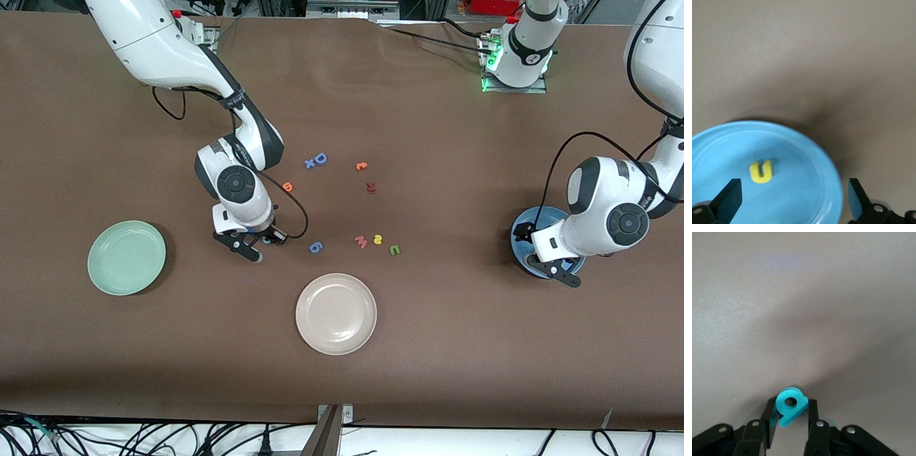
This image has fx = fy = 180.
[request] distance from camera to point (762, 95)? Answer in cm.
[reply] Approx. 19.2 cm.
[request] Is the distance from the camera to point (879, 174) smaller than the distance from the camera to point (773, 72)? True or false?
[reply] False.
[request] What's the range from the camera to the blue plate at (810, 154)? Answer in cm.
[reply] Approx. 19.7 cm.
